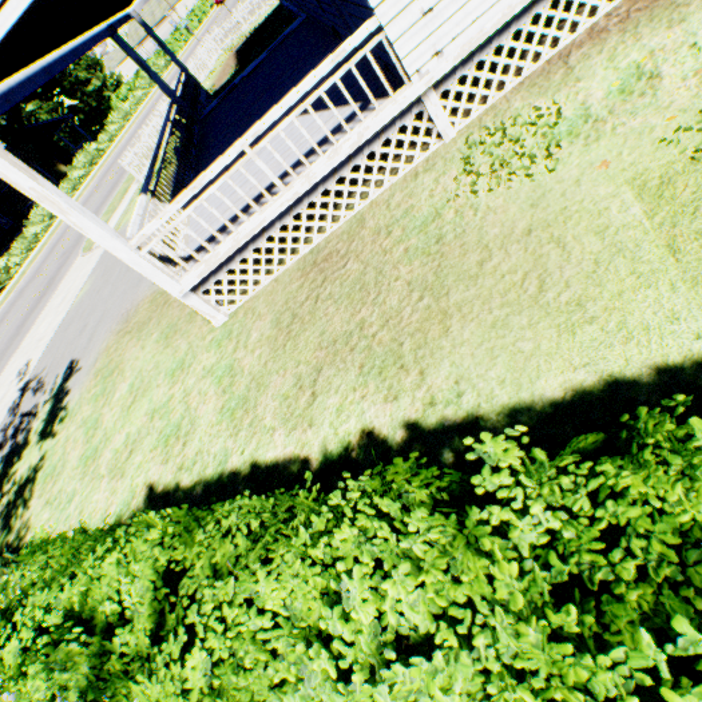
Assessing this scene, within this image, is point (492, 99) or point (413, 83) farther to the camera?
point (492, 99)

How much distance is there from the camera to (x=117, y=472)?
24.1 ft

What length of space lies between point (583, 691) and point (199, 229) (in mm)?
8709

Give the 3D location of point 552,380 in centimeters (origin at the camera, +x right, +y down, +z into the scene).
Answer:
(175, 25, 370)

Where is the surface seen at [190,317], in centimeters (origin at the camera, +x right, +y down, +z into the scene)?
(-330, -71, 885)

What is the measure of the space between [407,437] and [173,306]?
7.34 metres

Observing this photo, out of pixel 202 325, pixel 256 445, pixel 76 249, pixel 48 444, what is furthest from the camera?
pixel 76 249

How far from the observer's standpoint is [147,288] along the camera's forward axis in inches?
451

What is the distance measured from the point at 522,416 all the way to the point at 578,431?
1.50 ft

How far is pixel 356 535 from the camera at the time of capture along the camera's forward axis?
2.18 m

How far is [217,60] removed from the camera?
2744 cm

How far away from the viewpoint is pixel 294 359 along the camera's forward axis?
6.04m

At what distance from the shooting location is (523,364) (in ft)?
12.9

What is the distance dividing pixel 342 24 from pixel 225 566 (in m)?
9.29

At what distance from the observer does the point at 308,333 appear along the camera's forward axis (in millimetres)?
6157

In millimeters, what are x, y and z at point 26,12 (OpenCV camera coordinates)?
(-3565, -3724, 4569)

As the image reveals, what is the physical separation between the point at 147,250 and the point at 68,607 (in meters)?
5.01

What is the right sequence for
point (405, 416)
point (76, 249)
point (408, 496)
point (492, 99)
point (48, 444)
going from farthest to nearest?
point (76, 249) → point (48, 444) → point (492, 99) → point (405, 416) → point (408, 496)

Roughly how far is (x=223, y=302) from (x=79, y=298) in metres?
10.1

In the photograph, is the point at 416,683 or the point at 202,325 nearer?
the point at 416,683

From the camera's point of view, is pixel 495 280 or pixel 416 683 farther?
pixel 495 280

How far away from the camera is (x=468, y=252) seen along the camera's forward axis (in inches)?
200

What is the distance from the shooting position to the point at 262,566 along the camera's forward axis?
2.41m
